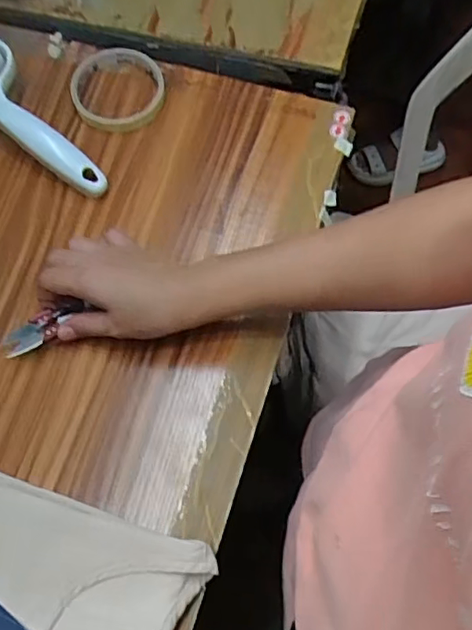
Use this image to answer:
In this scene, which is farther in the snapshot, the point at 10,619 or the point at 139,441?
the point at 139,441

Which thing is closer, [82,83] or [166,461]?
[166,461]

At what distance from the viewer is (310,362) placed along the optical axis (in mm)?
872

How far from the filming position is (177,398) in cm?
45.1

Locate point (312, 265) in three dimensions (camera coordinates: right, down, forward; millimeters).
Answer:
(51, -32, 396)

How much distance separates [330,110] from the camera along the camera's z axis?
0.557m

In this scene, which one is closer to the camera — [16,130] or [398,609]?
[398,609]

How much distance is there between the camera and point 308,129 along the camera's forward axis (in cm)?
55.7

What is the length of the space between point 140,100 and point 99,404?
0.305 meters

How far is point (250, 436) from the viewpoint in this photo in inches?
17.35

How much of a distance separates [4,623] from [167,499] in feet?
0.448

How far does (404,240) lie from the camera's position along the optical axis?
1.228 feet

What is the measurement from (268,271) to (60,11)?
1.233 feet

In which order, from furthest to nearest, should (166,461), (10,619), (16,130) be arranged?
(16,130), (166,461), (10,619)

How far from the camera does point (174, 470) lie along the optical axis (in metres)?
0.429

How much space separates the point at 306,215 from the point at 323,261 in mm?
141

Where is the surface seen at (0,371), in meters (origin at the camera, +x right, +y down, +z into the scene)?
(-0.189, 0.046, 0.458)

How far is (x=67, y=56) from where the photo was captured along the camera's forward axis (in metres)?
0.595

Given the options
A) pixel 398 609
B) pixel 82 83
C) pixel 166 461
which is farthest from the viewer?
pixel 82 83

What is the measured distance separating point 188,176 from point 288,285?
0.193 m

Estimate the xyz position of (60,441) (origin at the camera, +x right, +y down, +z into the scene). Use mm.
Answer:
(-136, 99, 437)

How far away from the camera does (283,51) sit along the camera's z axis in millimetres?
571

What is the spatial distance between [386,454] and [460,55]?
700 mm
